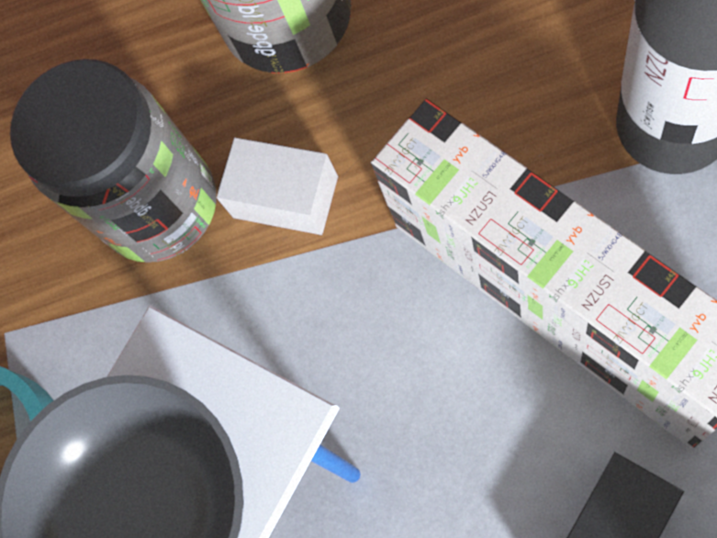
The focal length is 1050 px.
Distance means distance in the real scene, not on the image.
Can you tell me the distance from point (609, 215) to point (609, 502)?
151 millimetres

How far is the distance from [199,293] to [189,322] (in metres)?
0.017

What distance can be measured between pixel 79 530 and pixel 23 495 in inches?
1.00

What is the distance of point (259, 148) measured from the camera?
0.549m

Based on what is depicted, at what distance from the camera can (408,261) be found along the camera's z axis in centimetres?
55.1

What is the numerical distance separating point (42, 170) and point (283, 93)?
0.539ft

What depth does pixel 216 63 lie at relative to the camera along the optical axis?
0.604m

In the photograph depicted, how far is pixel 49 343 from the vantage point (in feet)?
1.874

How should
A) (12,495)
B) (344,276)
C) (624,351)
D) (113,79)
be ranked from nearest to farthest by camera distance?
(12,495)
(624,351)
(113,79)
(344,276)

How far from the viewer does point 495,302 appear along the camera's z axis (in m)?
0.537

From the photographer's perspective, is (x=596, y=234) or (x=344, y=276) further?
(x=344, y=276)

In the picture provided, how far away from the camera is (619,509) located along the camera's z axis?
0.469 metres

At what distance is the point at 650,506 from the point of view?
468 mm

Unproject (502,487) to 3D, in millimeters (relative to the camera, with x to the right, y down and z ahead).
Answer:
(70, 106, 510)

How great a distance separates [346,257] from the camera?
55.7 centimetres

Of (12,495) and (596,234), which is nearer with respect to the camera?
(12,495)

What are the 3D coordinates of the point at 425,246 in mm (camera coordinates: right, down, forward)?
(35, -12, 545)

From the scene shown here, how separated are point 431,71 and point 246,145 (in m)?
0.113

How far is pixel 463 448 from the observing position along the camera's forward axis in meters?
0.519

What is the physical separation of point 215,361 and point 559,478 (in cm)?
19.3

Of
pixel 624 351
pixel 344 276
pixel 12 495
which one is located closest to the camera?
pixel 12 495

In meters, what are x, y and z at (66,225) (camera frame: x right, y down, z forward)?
(-0.164, -0.024, 0.590)
